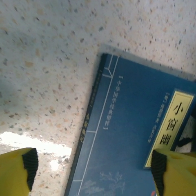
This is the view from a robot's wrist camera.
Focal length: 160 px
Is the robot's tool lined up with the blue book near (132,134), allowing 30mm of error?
No
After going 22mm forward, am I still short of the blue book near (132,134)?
Yes
